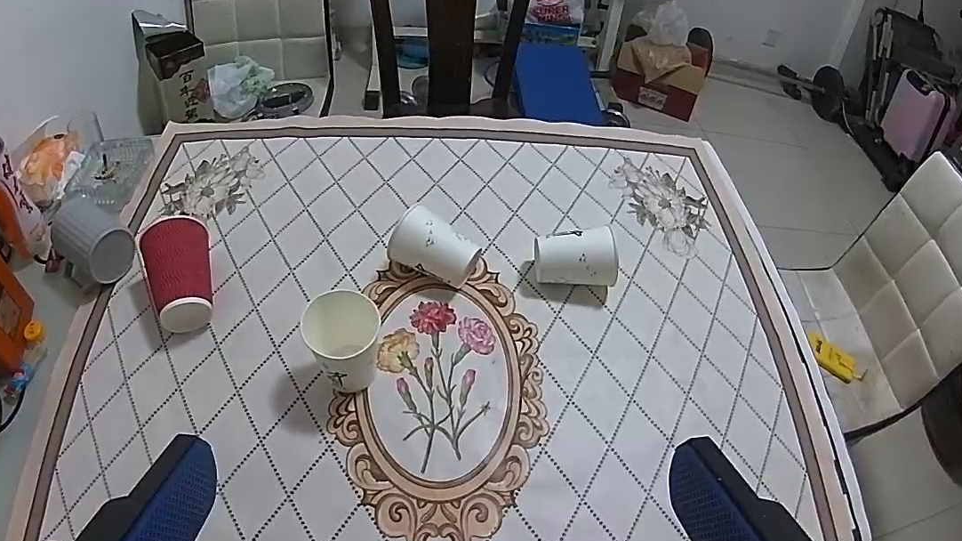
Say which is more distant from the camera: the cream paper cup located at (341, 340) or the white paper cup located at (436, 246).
I think the white paper cup.
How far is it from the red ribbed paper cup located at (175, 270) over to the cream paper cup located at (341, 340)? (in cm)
About 21.4 cm apart.
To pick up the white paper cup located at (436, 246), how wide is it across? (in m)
Probably around 0.059 m.
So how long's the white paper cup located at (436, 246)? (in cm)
About 9.4 cm.
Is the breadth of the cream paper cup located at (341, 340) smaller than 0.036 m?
nope
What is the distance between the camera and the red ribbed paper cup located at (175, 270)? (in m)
Roughly 0.540 m from the viewpoint.
